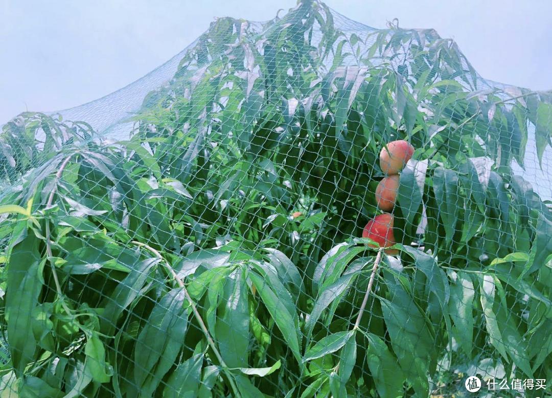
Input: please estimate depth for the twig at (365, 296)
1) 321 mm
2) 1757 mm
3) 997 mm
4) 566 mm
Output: 3)
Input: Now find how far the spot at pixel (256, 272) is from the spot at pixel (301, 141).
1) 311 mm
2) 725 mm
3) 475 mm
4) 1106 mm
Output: 1)
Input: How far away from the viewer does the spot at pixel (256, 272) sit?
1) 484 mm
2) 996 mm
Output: 2)
